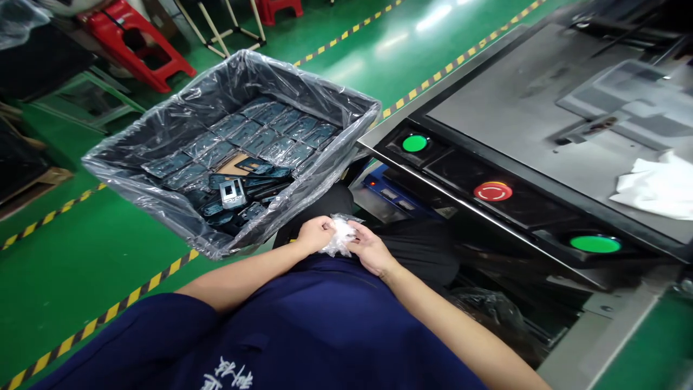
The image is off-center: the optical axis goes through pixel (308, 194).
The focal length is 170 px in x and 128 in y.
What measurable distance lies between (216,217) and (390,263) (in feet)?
1.471

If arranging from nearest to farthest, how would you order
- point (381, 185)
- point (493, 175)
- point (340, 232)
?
point (493, 175)
point (340, 232)
point (381, 185)

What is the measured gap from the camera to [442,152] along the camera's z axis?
0.940ft

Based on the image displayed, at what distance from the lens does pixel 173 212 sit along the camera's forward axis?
394mm

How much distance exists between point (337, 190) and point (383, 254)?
24.3cm

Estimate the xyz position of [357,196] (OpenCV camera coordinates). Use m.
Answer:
(0.258, 0.016, 0.887)

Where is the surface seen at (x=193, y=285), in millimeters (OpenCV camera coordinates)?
(-162, 172, 241)

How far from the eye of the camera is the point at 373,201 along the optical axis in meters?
0.895

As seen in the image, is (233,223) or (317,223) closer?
(317,223)

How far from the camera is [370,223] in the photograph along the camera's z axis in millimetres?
1029

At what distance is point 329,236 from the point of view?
13.80 inches

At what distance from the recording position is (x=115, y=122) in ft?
4.326

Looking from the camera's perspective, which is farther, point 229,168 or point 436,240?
point 229,168

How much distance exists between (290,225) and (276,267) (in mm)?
161

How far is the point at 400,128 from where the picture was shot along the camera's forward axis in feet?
0.974

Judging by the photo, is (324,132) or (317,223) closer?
(317,223)

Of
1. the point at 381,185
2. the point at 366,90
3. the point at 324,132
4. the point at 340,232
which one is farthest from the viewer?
the point at 366,90

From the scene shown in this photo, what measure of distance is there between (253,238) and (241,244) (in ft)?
0.100

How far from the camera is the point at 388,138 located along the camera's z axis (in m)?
0.319

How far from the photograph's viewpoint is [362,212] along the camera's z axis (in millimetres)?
1028

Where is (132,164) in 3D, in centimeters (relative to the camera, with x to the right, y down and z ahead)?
(-53.3, -11.8, 51.6)

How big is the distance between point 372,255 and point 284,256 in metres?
0.164

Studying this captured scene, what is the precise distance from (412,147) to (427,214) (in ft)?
1.968
